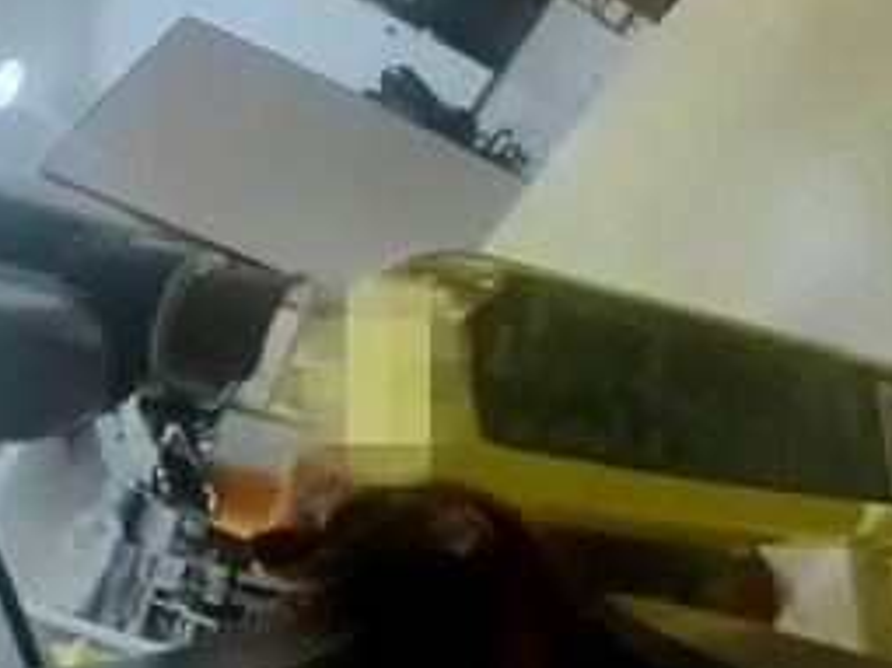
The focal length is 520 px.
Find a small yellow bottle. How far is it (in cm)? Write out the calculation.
Location: (610, 410)
Opposite edges: (585, 526), (635, 297)
Apparent size = √((635 - 585)² + (526 - 297)²) = 234 px
Physical size ≈ 5.0 cm
Depth = focal length · physical size / apparent size = 520 · 5.0 / 234 = 11.1 cm
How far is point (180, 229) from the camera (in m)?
1.394
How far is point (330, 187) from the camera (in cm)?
171.2
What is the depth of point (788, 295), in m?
0.201
